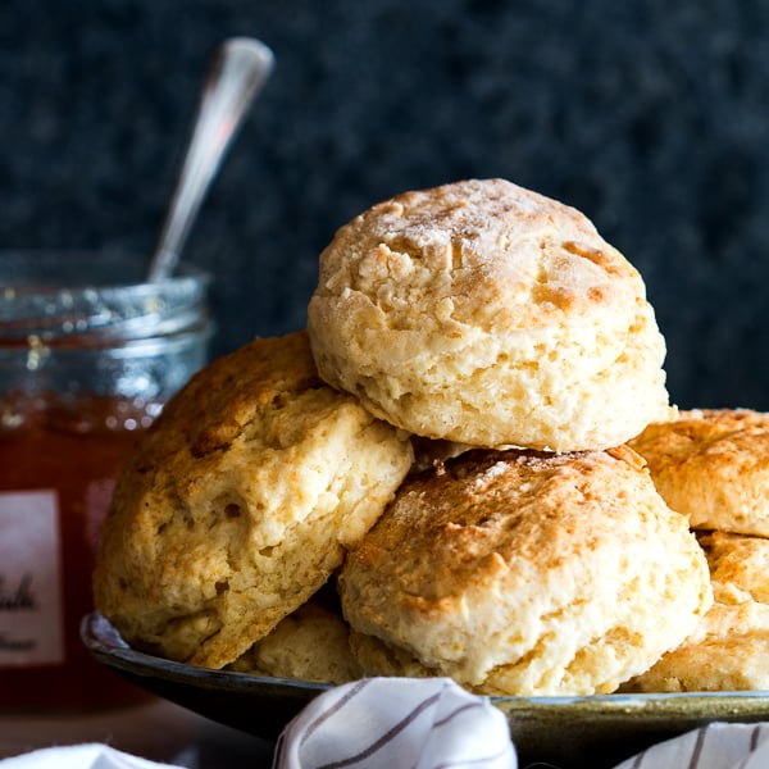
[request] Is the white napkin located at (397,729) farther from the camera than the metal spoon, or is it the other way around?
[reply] The metal spoon.
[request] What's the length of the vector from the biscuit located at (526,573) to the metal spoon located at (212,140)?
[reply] Approximately 0.246 m.
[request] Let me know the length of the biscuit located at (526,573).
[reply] Approximately 0.059 m.
